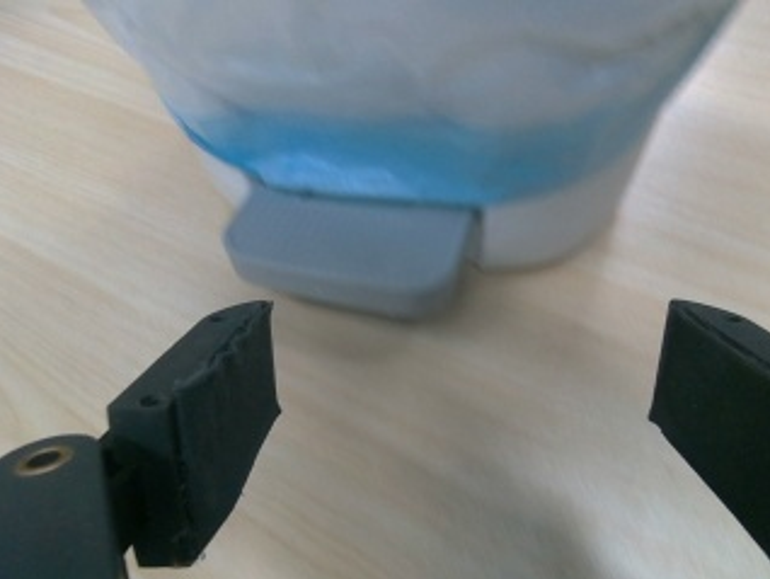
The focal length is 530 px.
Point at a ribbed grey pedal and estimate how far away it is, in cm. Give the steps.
Location: (357, 255)
Opposite edges: (225, 240), (461, 266)
Size in the image = sqrt((461 - 225)^2 + (266 - 240)^2) = 237 px
Actual size ≈ 6.6 cm
Depth = focal length * actual size / size in the image = 530 * 6.6 / 237 = 14.8 cm
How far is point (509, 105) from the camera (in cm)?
11.8
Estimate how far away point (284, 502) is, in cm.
13.6
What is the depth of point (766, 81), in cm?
25.1
